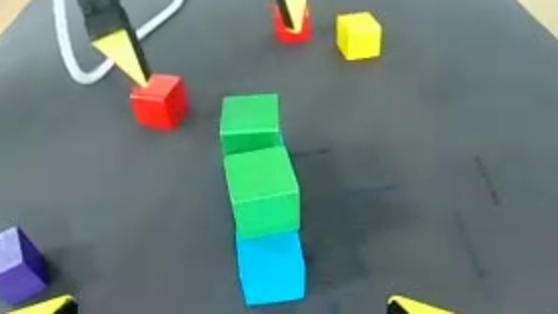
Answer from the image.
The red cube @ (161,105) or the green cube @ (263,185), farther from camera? The red cube.
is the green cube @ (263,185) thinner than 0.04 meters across Yes.
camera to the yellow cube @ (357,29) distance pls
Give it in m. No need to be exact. 0.33 meters.
